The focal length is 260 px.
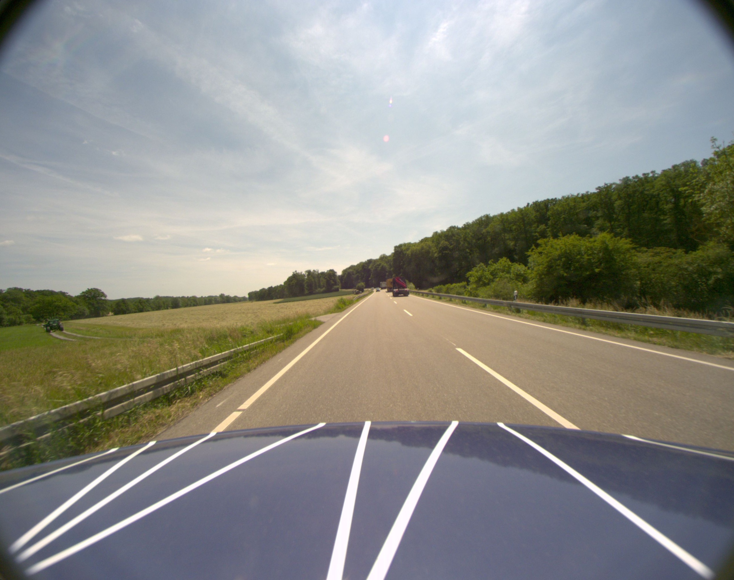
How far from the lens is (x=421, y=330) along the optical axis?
10125 mm

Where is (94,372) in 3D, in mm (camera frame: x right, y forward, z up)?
(-15320, 14422, -4429)

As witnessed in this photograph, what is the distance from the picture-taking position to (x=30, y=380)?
42.6ft

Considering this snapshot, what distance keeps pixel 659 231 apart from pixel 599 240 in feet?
311

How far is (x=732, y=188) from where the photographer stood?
15.1 meters

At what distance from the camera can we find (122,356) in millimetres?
18527

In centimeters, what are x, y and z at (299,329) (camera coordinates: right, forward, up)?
(-252, 944, -134)

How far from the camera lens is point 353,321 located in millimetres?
13501

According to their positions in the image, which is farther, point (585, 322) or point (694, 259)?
point (694, 259)

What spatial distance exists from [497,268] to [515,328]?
98.7 ft

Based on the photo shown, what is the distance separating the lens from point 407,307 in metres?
21.8

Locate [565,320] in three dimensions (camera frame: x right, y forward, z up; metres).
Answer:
(8.80, 11.50, -1.24)

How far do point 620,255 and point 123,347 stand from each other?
39.2 metres

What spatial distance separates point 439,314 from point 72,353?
3013 cm

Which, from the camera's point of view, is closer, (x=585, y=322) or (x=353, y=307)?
(x=585, y=322)

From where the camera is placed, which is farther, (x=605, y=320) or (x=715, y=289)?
(x=715, y=289)

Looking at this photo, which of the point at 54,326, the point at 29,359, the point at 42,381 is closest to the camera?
the point at 42,381

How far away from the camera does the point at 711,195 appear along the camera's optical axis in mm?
16875

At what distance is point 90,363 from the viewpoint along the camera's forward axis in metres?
16.6

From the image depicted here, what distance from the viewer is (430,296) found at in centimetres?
3641

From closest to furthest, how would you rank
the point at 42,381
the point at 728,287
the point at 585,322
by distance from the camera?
the point at 585,322 → the point at 42,381 → the point at 728,287

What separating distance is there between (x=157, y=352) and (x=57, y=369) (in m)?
5.58

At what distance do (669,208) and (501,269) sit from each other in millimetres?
86545
